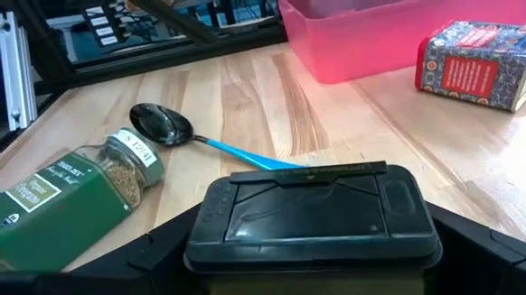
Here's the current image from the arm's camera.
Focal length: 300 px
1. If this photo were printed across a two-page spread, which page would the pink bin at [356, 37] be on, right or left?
Right
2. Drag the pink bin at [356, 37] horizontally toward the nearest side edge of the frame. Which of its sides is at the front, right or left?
Right
